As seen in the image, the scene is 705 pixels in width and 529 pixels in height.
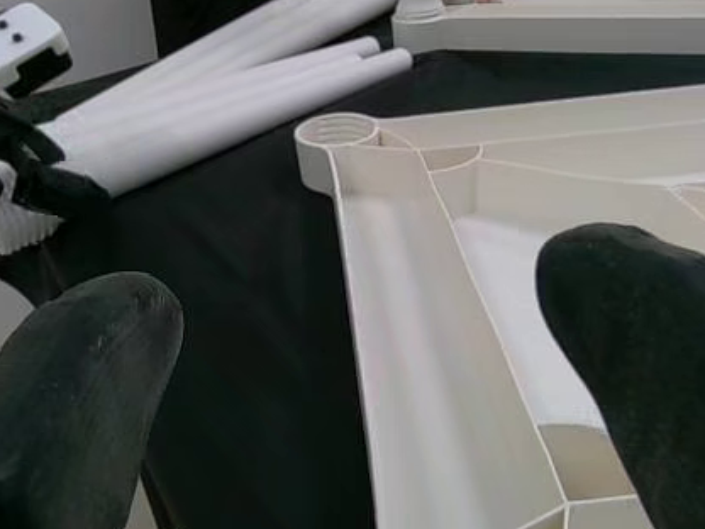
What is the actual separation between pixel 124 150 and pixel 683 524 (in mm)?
465

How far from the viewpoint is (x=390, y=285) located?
1.053ft

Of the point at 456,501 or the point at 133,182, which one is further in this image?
the point at 133,182

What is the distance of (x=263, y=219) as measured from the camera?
0.48 metres

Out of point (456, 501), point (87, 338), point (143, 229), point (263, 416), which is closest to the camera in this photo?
point (87, 338)

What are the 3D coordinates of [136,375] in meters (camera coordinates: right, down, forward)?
(-0.027, 0.014, 0.085)

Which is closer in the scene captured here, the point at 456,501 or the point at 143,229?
the point at 456,501

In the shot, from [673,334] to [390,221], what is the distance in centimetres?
30.3

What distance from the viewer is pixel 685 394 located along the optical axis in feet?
0.25

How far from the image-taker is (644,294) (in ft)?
0.27

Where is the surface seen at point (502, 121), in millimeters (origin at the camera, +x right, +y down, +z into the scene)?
(96, -93, 446)

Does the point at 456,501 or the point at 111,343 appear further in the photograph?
the point at 456,501

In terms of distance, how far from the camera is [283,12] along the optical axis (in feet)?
2.44

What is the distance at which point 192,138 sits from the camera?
51.1 cm

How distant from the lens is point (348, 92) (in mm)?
629

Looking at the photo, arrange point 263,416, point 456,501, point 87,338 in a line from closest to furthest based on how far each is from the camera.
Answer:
point 87,338, point 456,501, point 263,416

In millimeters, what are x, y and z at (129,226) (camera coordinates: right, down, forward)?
(-156, -27, 470)

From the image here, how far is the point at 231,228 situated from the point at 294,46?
12.79 inches

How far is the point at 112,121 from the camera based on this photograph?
0.50 meters

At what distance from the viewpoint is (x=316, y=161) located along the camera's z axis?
1.431ft

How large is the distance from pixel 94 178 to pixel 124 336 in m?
0.43

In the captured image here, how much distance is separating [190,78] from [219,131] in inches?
4.80

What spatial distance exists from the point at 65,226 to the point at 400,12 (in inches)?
16.34
